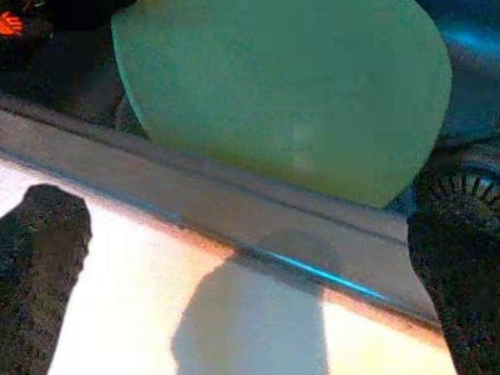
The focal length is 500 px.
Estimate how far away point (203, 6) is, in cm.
30.8
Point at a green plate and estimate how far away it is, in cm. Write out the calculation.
Pixel: (273, 58)
Edges: (139, 2), (447, 96)
Apparent size = √((447 - 139)² + (96 - 2)²) = 322 px
Physical size ≈ 19.8 cm
Depth = focal length × physical size / apparent size = 500 × 19.8 / 322 = 30.7 cm
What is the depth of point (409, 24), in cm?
32.6
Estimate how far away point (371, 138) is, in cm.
28.6
